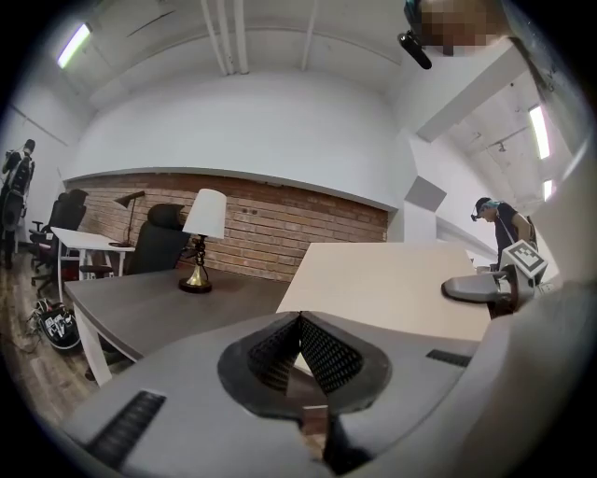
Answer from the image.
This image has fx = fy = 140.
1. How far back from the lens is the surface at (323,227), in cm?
roughly 102.9 centimetres
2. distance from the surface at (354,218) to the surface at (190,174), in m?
roughly 1.396 metres
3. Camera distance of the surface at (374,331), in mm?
roughly 68 millimetres
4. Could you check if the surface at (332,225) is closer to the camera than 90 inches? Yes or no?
yes
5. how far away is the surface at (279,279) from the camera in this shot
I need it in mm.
roughly 944 millimetres
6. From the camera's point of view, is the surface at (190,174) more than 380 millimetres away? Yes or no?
yes
